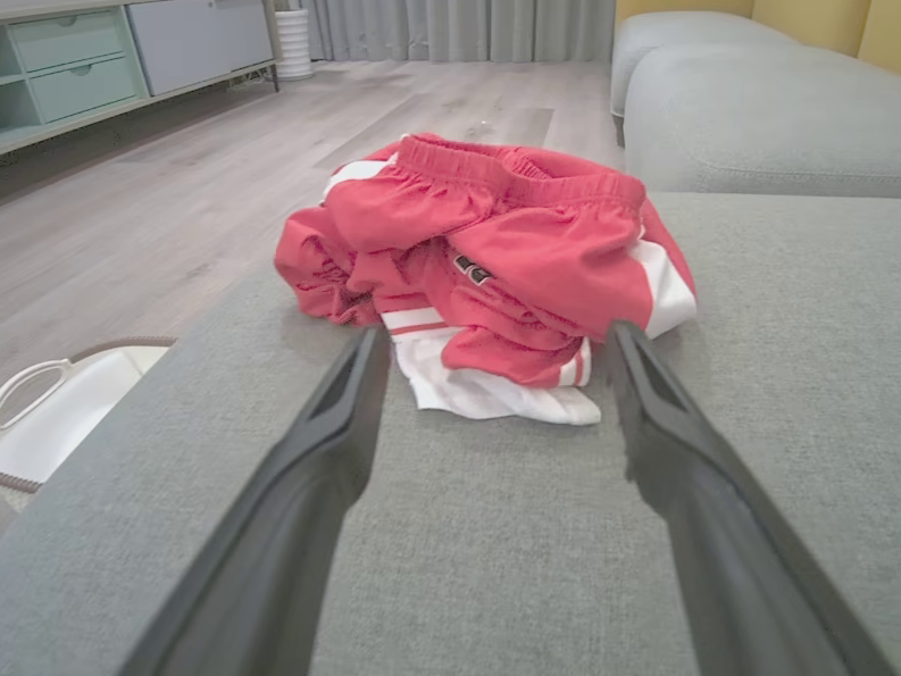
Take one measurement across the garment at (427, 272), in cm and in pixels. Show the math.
Actual size ≈ 22.8 cm
Edge pixels: (277, 253), (694, 306)
Size in the image = sqrt((694 - 277)^2 + (306 - 253)^2) = 420 px
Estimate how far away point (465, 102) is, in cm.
260.6
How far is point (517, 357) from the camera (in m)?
0.255
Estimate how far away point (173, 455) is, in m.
0.263
